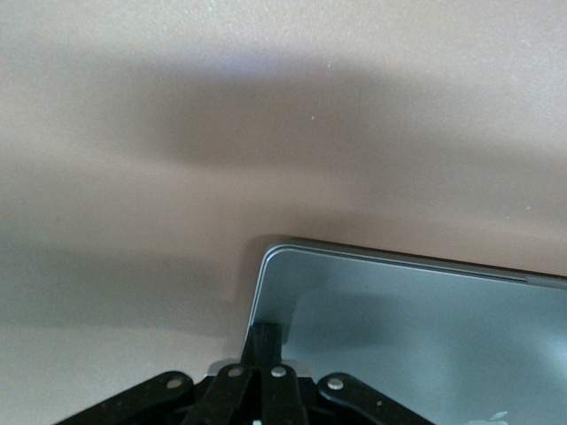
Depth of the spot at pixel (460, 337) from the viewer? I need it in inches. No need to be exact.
About 7 in.
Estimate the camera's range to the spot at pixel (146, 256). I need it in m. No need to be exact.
It's 0.14 m away.
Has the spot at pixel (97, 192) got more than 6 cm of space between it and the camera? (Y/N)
Y
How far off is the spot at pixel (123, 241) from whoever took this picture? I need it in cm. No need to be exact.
It's roughly 14 cm from the lens.
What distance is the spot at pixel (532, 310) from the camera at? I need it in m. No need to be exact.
I'd estimate 0.17 m.
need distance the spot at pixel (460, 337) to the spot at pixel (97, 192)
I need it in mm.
Roughly 183 mm.
